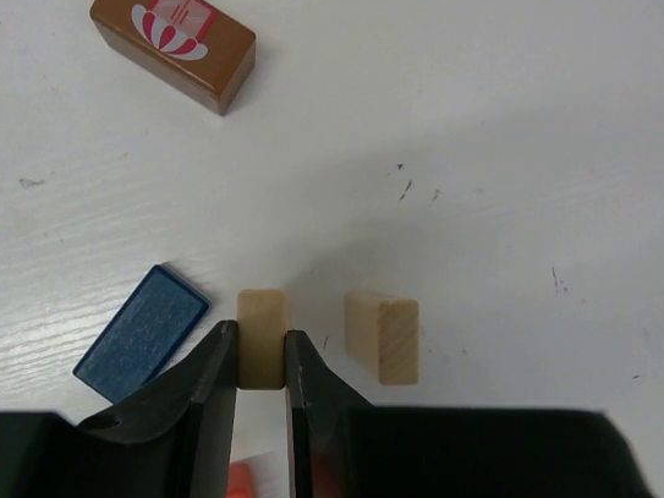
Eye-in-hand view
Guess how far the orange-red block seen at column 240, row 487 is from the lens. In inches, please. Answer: 2.0 inches or so.
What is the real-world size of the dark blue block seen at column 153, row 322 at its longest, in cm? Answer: Around 5.9 centimeters, longest side.
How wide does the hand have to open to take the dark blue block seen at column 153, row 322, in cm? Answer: Somewhere near 2.9 centimeters.
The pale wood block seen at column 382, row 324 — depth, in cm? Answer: The camera is 16.6 centimeters from the pale wood block seen at column 382, row 324.
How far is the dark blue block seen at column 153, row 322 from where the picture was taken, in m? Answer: It's 0.206 meters away.
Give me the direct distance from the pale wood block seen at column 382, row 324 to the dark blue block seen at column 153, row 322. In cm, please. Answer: 9.8 centimeters or so.
